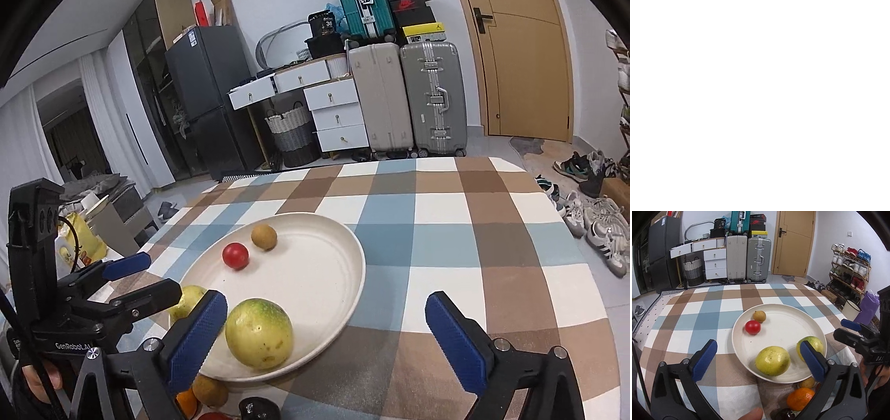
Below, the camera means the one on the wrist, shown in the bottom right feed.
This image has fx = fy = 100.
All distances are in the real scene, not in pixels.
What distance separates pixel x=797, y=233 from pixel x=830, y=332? approximately 2.67 m
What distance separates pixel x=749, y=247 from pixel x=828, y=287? approximately 1.62 m
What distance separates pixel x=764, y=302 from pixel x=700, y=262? approximately 1.82 m
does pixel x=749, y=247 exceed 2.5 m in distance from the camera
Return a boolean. false
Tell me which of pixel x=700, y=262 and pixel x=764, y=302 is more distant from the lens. pixel x=700, y=262
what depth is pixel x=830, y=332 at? approximately 0.26 m
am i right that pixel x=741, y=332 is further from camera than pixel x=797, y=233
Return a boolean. false
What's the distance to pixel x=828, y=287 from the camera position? approximately 1.51 m
